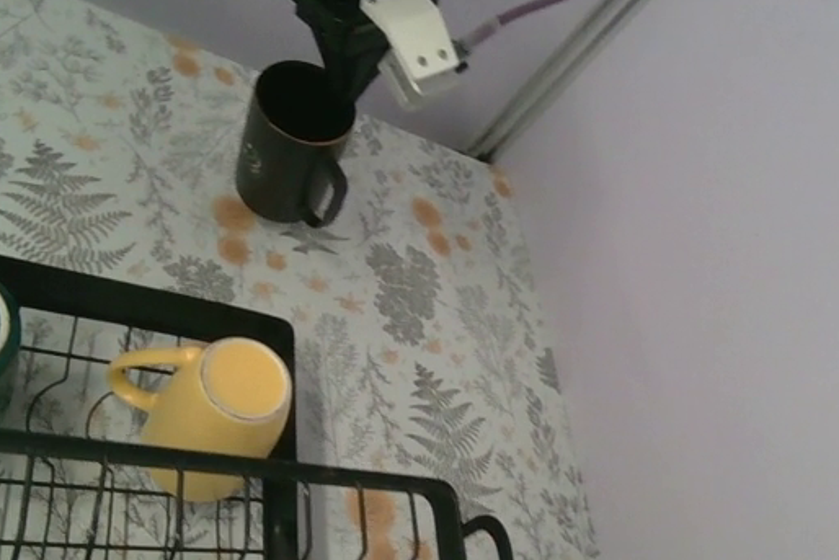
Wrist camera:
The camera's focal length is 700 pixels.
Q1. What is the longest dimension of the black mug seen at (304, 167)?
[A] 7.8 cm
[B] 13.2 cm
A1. B

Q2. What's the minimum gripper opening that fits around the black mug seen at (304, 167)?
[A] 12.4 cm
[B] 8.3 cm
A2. B

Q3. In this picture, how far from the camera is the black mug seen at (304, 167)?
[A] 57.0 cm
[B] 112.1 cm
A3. A

